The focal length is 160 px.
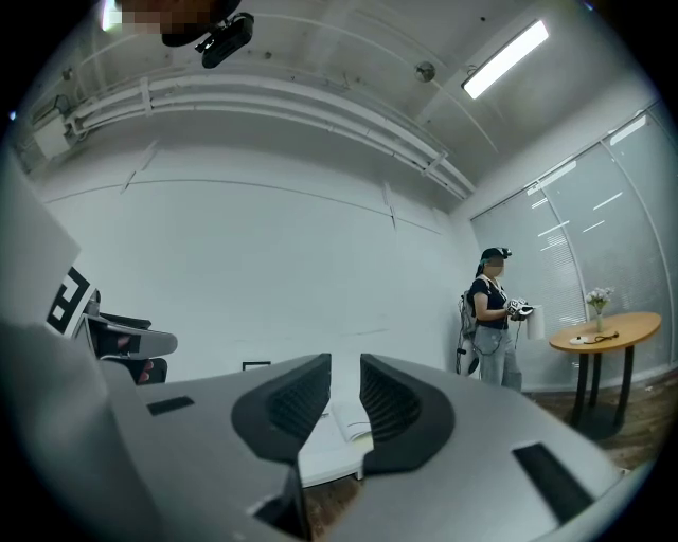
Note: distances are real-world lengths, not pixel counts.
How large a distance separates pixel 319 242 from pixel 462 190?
2.31 metres

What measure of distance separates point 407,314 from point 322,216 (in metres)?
1.05

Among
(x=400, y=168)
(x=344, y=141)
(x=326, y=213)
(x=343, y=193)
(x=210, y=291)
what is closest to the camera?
(x=210, y=291)

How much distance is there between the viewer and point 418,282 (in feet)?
4.67

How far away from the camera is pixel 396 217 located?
5.220 feet

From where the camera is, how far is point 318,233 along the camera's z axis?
1148 millimetres

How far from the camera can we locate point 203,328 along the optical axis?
687mm

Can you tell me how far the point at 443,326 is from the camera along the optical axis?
1401mm

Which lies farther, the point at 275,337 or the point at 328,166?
the point at 328,166

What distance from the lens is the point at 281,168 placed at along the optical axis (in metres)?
1.21

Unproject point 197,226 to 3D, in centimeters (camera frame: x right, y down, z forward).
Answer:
(-93.1, -31.2, 80.7)

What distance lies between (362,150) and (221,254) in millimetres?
2112

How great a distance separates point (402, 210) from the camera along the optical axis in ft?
5.57

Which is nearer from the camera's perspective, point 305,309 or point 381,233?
point 305,309

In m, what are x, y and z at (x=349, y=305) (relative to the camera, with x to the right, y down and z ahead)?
(0.052, 0.212, 1.070)

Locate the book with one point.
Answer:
[355, 418]

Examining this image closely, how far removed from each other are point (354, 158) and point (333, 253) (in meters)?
1.39

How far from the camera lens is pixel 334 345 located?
3.099 ft
